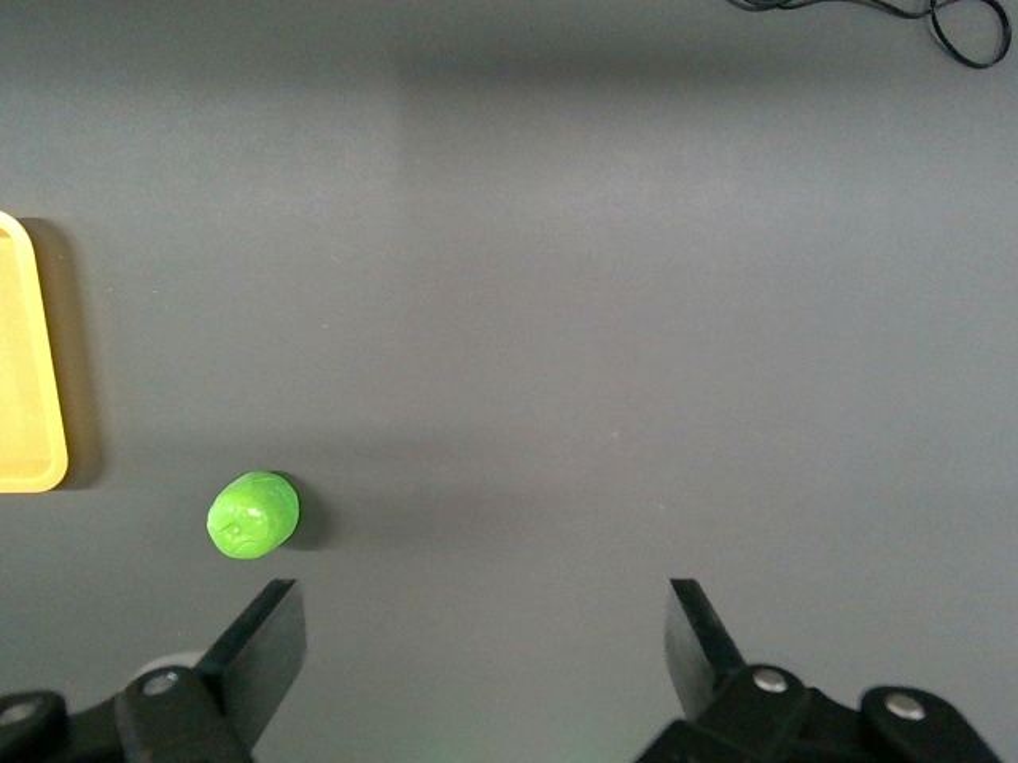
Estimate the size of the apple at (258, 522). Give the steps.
Physical size ≈ 7.4 cm
Edges: (231, 482), (275, 548)
Apparent size = sqrt((275 - 231)^2 + (548 - 482)^2) = 79 px
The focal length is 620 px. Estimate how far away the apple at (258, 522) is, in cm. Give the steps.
Depth = focal length * physical size / apparent size = 620 * 7.4 / 79 = 58.1 cm
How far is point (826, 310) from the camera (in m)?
0.562
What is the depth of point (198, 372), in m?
0.591
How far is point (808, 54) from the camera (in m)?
0.523
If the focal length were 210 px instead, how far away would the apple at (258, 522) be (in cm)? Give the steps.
Depth = focal length * physical size / apparent size = 210 * 7.4 / 79 = 19.7 cm
